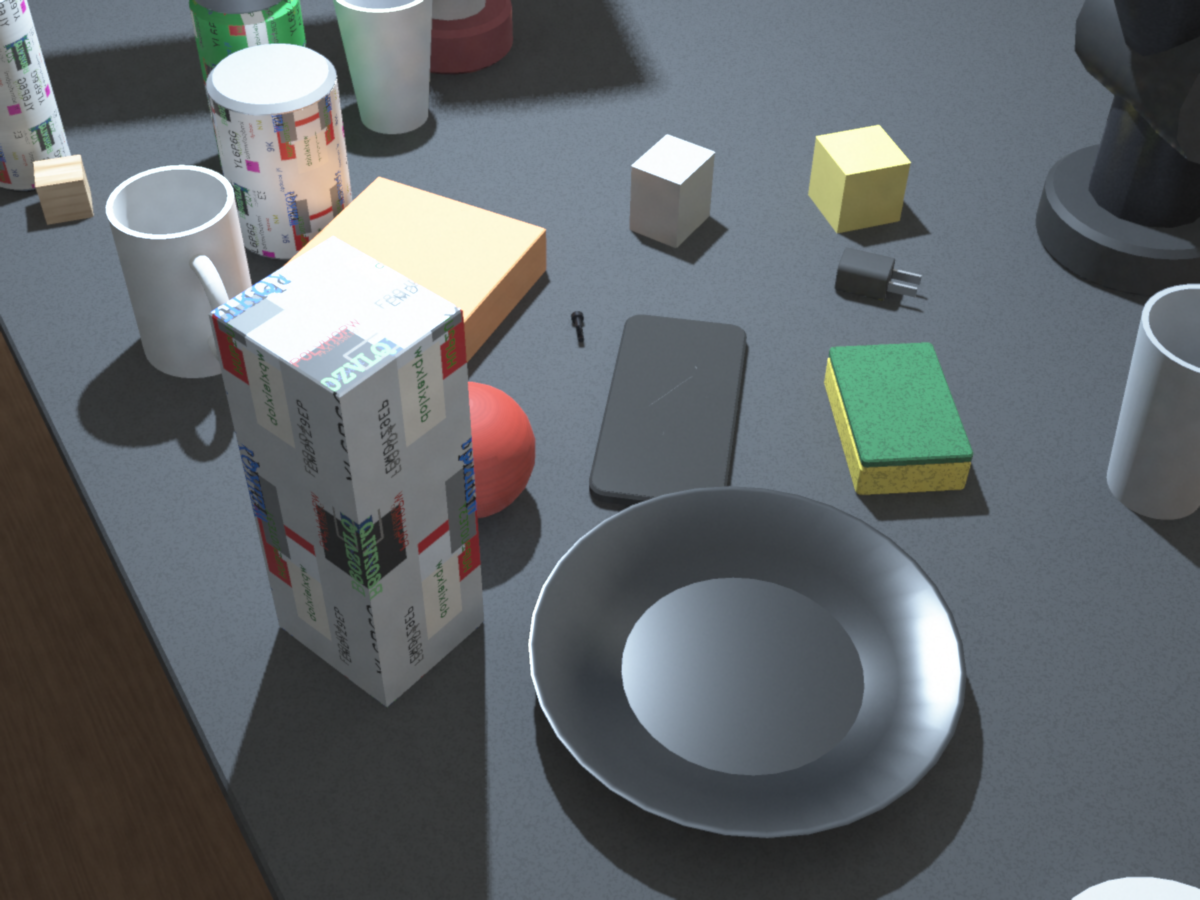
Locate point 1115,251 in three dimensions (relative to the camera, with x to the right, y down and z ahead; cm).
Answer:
(30.5, -11.8, 86.6)

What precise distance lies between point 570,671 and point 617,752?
0.154 ft

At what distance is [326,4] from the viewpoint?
3.684ft

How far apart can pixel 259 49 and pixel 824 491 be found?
0.420m

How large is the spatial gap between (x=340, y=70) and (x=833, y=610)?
581 millimetres

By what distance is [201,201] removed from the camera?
81.1 centimetres

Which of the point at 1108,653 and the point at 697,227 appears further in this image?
the point at 697,227

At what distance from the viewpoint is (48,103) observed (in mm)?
918

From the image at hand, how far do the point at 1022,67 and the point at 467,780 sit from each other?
70.8 centimetres

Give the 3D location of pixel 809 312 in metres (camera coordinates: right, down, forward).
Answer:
(0.124, -0.082, 0.869)

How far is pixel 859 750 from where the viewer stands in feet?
2.109

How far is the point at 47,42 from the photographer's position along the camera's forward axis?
3.534 feet

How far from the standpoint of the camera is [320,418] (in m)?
0.548

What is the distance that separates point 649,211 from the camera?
2.970 feet

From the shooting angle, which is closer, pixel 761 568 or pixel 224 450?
pixel 761 568

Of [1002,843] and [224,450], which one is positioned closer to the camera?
[1002,843]

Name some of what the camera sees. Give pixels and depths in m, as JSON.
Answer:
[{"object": "plate", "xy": [747, 661], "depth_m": 0.681}, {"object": "phone", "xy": [669, 409], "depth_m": 0.796}]

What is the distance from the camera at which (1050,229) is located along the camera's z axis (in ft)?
2.955
